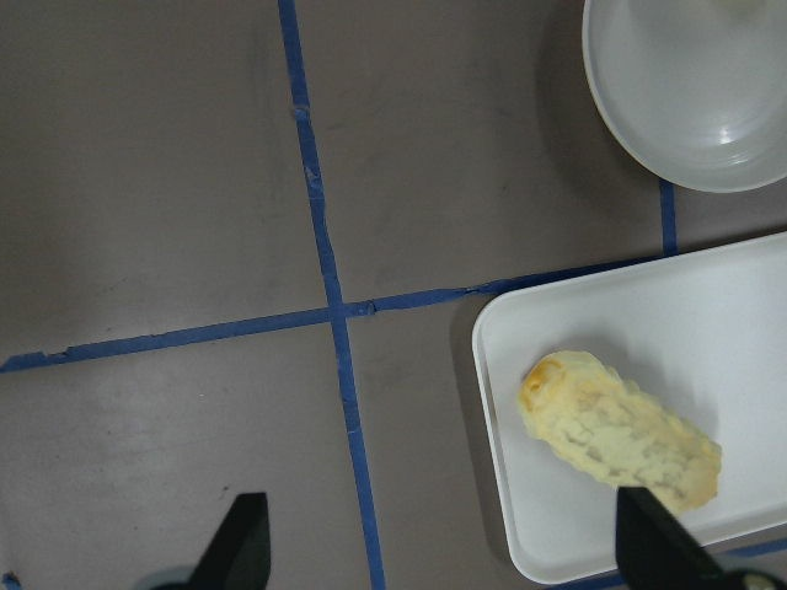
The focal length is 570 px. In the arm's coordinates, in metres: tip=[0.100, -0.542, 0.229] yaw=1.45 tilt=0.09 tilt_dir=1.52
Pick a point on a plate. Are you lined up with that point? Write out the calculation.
Plate: at (686, 76)
Spot straight below the gripper: (383, 351)
Offset right in the picture ≈ 0.206 m
Offset up in the picture ≈ 0.184 m
Picture right, in the arm's axes = (cos(yaw), sin(yaw)) = (cos(1.45), sin(1.45)) = (0.121, 0.993)
Picture up, in the arm's axes = (-sin(yaw), cos(yaw)) = (-0.993, 0.121)
Move = offset right × picture right + offset up × picture up = 0.206 × (0.121, 0.993) + 0.184 × (-0.993, 0.121) = (-0.158, 0.227) m
Target = tip + move = (0.100, -0.542) + (-0.158, 0.227) = (-0.058, -0.315) m
Length of the move = √((-0.158)² + 0.227²) = 0.277 m
Lined up (within 0.02 m)? 0.277 ≥ 0.02, so no
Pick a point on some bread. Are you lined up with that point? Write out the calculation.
Bread: at (599, 423)
Spot straight below the gripper: (383, 351)
Offset right in the picture ≈ 0.136 m
Offset up in the picture ≈ -0.044 m
Picture right, in the arm's axes = (cos(yaw), sin(yaw)) = (cos(1.45), sin(1.45)) = (0.121, 0.993)
Picture up, in the arm's axes = (-sin(yaw), cos(yaw)) = (-0.993, 0.121)
Move = offset right × picture right + offset up × picture up = 0.136 × (0.121, 0.993) + (-0.044) × (-0.993, 0.121) = (0.060, 0.130) m
Target = tip + move = (0.100, -0.542) + (0.060, 0.130) = (0.160, -0.412) m
Length of the move = √(0.060² + 0.130²) = 0.143 m
Lined up (within 0.02 m)? 0.143 ≥ 0.02, so no
